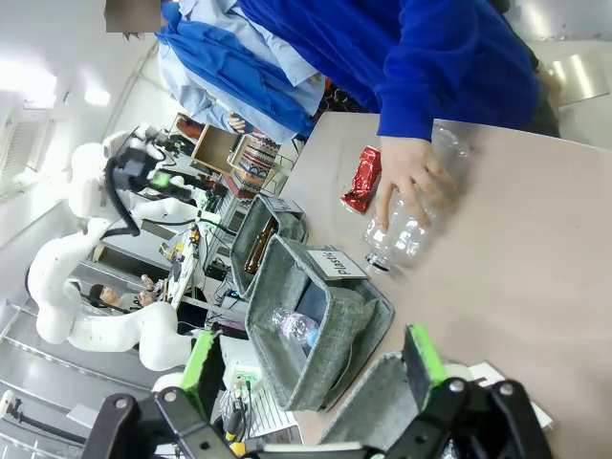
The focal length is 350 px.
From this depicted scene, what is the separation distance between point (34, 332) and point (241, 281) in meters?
3.670

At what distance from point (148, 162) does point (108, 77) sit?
3963mm

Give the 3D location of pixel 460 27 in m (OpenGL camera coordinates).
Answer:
(0.218, 0.295, -0.394)

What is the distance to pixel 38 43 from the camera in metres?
1.696

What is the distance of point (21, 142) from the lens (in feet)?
6.780

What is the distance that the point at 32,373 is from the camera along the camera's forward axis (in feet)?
8.413

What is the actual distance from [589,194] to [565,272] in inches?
3.48

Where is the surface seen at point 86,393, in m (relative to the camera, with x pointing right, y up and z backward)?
(-2.343, -1.678, -2.901)

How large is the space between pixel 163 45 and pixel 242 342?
1086 millimetres

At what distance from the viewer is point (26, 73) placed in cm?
172.7

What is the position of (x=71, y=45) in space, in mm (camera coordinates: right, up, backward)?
(-2042, 1655, -2181)

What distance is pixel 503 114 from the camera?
580 millimetres

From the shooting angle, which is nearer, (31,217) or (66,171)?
(31,217)

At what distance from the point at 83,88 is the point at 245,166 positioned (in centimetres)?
235.2

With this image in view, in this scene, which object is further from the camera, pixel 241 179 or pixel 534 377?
pixel 241 179

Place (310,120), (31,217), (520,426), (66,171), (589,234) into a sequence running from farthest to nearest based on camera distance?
(66,171), (31,217), (310,120), (589,234), (520,426)

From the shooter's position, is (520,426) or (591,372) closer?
(520,426)

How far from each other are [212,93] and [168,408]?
1.191 meters

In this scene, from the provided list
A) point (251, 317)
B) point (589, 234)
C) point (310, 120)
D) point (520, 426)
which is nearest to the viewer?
point (520, 426)

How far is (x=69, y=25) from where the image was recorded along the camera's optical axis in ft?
6.500

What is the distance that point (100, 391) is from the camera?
3.054 meters

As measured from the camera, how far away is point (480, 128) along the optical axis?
17.79 inches

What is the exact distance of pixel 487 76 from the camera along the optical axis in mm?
533
